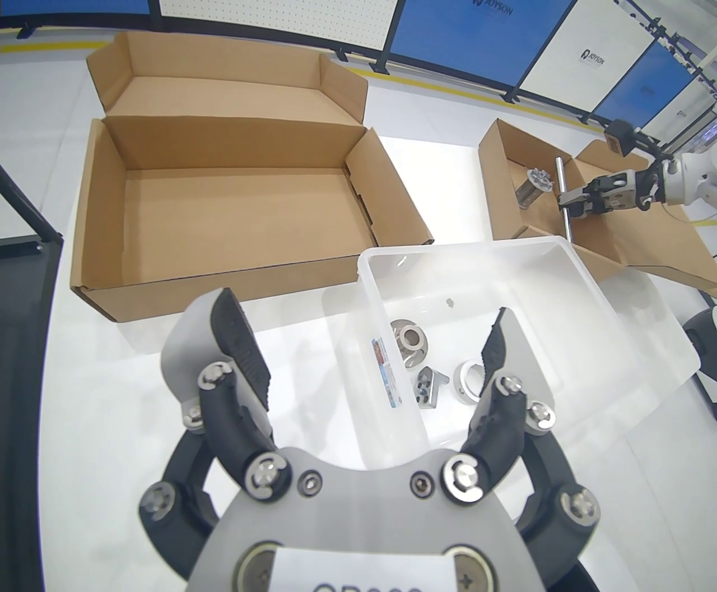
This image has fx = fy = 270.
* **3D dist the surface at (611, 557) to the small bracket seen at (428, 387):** 278 millimetres
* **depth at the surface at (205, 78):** 404 millimetres
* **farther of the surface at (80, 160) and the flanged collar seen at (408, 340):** The surface at (80, 160)
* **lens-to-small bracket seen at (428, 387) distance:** 285 millimetres
